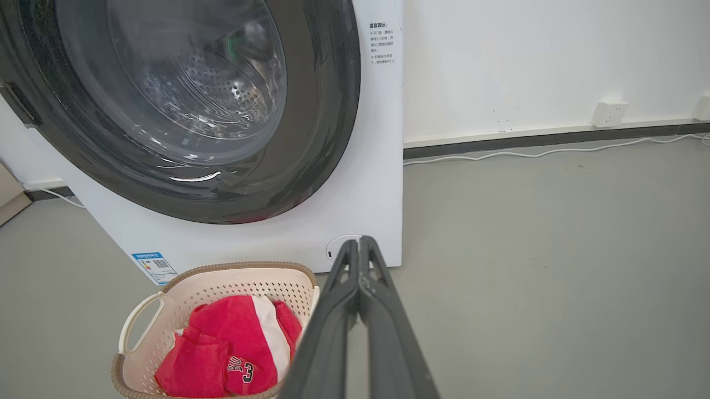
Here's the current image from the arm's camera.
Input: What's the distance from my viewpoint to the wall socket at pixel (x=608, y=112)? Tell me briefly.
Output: Its depth is about 78.0 cm.
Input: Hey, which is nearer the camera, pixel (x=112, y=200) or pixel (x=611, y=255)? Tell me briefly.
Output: Pixel (x=112, y=200).
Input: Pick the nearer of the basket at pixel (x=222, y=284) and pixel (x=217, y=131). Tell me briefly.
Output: That's pixel (x=217, y=131).
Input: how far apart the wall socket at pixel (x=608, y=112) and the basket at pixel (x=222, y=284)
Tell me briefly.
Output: 113.1 cm
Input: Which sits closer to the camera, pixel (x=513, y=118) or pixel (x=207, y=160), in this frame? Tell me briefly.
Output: Pixel (x=207, y=160) is nearer.
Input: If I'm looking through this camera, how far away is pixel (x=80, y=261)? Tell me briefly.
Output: The camera is 76.2 cm from pixel (x=80, y=261).
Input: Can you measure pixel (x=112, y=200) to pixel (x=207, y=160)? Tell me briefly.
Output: That's roughly 22.4 cm.
